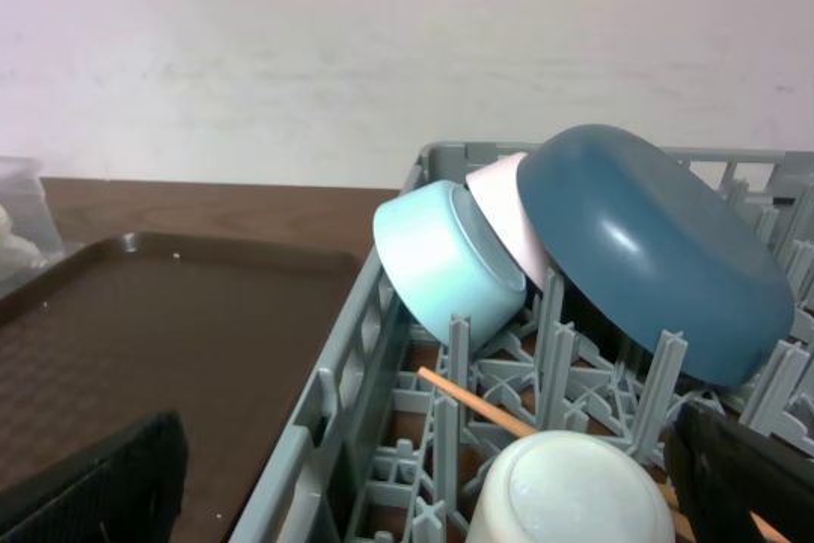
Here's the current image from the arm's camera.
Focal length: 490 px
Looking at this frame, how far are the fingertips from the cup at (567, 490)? The gap is 0.084 m.
